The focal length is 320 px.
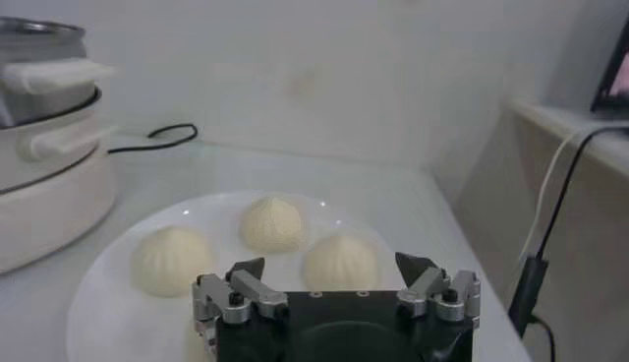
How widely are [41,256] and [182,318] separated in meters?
0.193

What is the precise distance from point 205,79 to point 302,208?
1.073 ft

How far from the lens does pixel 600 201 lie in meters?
0.584

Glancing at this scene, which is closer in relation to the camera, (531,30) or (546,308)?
(531,30)

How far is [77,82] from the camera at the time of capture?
30.4cm

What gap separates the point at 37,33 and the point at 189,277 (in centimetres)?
28.2

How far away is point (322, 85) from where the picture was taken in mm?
595

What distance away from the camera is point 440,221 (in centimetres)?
53.1

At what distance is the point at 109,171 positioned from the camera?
449mm

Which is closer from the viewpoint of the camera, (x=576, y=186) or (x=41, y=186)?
(x=41, y=186)

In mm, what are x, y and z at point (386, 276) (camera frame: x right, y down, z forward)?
(79, 102, 368)

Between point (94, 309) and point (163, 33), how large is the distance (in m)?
0.486

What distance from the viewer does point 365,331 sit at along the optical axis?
5.21 inches

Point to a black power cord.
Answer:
[163, 146]

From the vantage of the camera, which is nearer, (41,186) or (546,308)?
(41,186)

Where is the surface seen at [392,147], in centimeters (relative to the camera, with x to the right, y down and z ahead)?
(14.9, -7.9, 64.1)

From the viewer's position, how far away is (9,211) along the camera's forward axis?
12.44 inches

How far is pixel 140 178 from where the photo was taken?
1.728 ft
